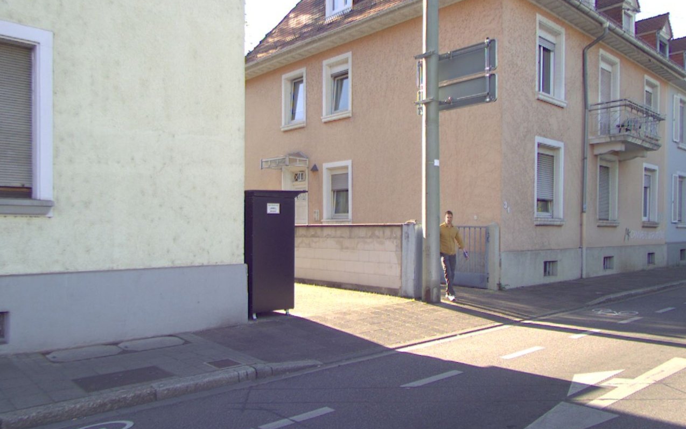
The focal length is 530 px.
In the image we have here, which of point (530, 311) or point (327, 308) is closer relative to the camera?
point (327, 308)

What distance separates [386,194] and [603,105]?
7.66 m

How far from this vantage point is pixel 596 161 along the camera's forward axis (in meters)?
17.4

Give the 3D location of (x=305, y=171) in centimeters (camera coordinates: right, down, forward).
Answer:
(-135, -149, 1909)

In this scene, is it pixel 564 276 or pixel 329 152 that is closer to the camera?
pixel 564 276

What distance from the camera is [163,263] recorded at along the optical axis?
7.06 meters

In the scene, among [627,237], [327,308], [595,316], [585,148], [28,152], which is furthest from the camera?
[627,237]

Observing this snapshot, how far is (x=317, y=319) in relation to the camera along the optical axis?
27.3 feet

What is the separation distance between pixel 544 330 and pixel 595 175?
411 inches

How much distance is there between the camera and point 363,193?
16634 millimetres

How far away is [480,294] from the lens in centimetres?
1192

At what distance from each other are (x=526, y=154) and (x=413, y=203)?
10.3ft

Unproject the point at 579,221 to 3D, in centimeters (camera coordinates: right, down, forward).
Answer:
(694, 23, 1650)

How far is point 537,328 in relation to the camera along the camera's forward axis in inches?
339

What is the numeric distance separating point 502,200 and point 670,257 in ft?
42.2

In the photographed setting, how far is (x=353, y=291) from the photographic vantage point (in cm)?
1147

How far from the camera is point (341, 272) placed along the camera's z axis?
40.7 ft

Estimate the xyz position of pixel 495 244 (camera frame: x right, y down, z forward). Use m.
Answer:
(3.64, 0.72, 13.26)

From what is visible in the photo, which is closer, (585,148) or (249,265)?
(249,265)

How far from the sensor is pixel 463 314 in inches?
377

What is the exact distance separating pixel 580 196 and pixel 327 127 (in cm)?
794

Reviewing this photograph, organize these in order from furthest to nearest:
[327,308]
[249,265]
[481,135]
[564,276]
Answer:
[564,276] → [481,135] → [327,308] → [249,265]

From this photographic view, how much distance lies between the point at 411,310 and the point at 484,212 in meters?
5.15
